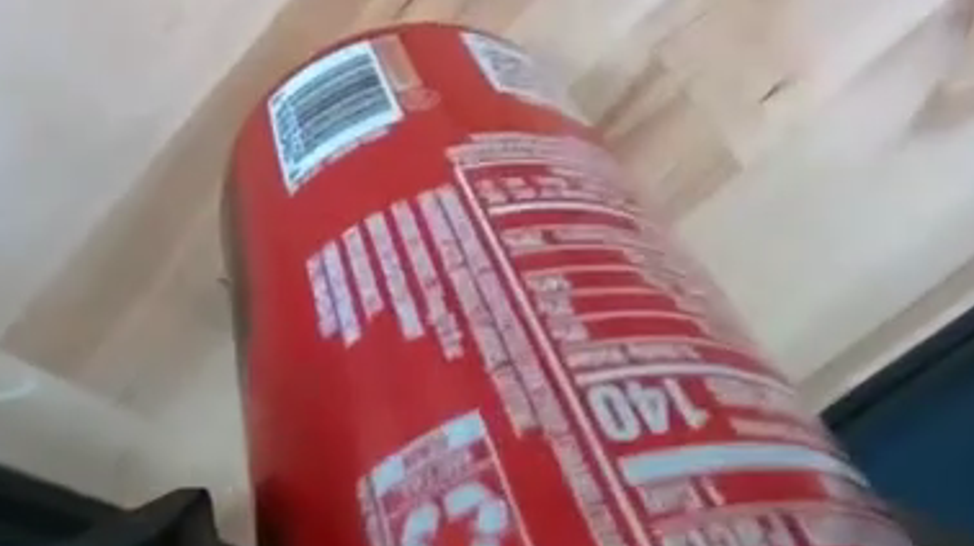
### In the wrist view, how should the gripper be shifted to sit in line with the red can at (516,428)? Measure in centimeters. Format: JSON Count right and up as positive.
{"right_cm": -0.3, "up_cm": 2.5}

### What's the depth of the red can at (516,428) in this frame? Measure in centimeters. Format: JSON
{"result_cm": 7.7}

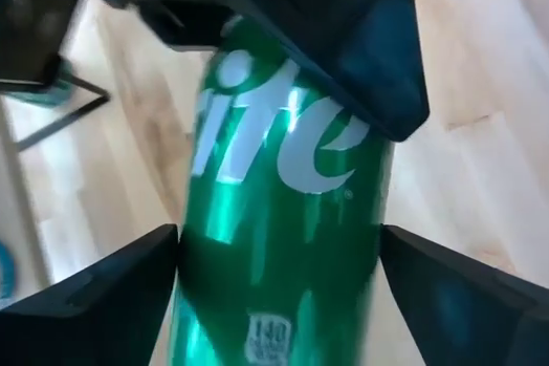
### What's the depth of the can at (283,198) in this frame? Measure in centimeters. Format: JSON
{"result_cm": 7.9}

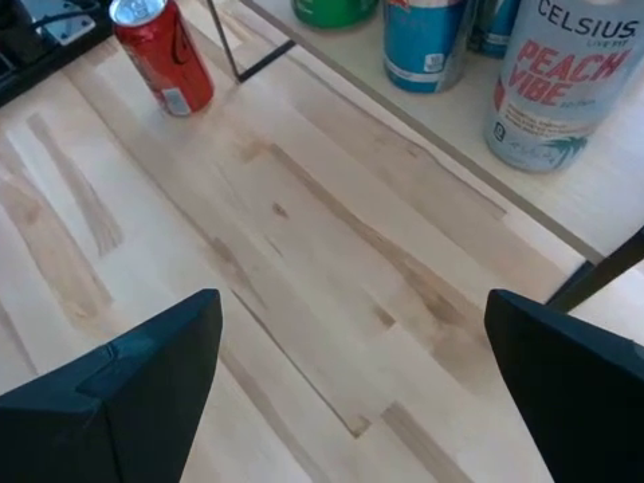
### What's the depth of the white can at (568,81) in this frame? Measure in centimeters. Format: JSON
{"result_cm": 18.4}

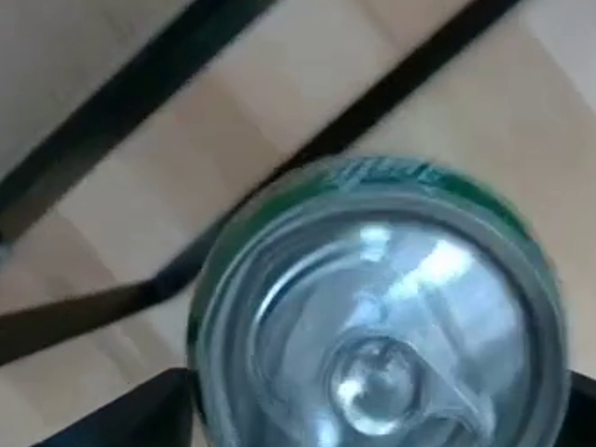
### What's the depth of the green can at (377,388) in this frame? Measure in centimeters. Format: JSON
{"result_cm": 9.2}

